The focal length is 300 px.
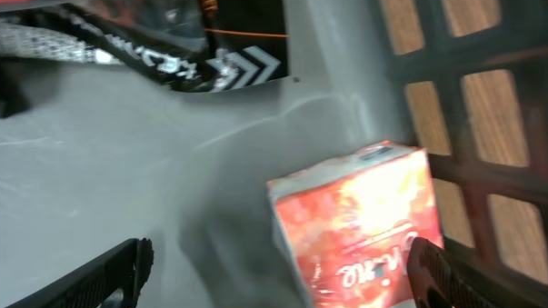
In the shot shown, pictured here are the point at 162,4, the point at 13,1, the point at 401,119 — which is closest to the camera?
the point at 13,1

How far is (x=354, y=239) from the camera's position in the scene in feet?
0.315

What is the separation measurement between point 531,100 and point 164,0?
10.2 cm

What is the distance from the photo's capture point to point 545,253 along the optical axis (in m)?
0.076

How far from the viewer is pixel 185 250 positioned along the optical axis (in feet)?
0.395

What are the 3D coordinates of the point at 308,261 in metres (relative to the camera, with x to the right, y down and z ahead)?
(0.011, 0.035, 0.097)

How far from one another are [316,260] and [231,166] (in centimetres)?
4.8

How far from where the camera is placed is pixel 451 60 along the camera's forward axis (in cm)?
7.8

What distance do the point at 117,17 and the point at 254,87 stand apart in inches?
1.97

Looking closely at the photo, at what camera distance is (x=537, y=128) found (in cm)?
6.5

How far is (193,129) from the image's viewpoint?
0.114 meters

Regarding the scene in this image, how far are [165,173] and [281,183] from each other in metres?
0.045

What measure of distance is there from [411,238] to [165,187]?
3.58 inches

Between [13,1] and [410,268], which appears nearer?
[13,1]

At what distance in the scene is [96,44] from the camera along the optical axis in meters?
0.093

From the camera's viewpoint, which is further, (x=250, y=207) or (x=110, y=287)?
(x=250, y=207)

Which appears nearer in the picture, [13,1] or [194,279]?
[13,1]

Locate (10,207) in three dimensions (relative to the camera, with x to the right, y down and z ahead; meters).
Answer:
(-0.097, 0.020, 0.109)

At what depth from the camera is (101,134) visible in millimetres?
109

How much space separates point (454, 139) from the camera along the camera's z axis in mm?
89

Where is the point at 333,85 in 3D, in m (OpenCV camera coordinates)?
(0.024, -0.027, 0.118)

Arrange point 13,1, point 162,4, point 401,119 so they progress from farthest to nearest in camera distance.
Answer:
point 401,119, point 162,4, point 13,1

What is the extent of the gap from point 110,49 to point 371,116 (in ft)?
0.319
